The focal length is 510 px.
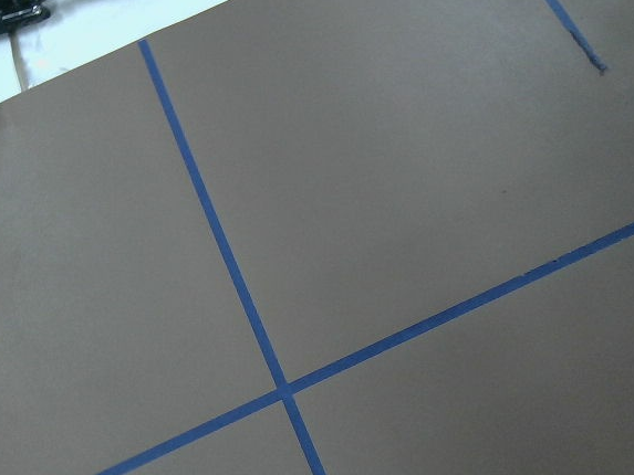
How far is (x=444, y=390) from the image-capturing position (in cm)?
44.0

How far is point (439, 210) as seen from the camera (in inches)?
19.01

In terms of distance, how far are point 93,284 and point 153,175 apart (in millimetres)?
121

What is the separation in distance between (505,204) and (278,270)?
8.59 inches

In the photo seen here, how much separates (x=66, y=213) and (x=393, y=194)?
322mm

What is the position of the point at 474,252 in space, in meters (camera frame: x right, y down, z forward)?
(0.142, 0.014, 0.470)

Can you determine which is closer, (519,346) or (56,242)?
(519,346)

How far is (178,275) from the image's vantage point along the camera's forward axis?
0.483 metres

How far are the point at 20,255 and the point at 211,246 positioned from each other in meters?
0.192

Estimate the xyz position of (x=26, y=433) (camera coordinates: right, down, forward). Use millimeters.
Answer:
(-262, 177, 453)

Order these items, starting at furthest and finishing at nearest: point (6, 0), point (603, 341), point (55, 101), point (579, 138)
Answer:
point (6, 0)
point (55, 101)
point (579, 138)
point (603, 341)

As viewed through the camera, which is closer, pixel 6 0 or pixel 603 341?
pixel 603 341

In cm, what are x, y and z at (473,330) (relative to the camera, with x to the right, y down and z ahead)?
(13.6, 8.2, 45.1)

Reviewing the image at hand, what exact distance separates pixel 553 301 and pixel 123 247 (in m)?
0.399

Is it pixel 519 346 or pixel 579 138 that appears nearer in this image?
pixel 519 346

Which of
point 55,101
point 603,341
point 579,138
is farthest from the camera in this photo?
point 55,101

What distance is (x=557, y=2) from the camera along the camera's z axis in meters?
0.533

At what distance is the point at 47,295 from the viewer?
1.596 feet

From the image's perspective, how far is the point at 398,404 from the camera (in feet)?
1.441

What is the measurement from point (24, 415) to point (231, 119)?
13.41 inches

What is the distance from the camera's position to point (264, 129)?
20.38 inches

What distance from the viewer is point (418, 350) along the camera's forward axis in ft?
1.477

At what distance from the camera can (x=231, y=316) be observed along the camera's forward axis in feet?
1.540
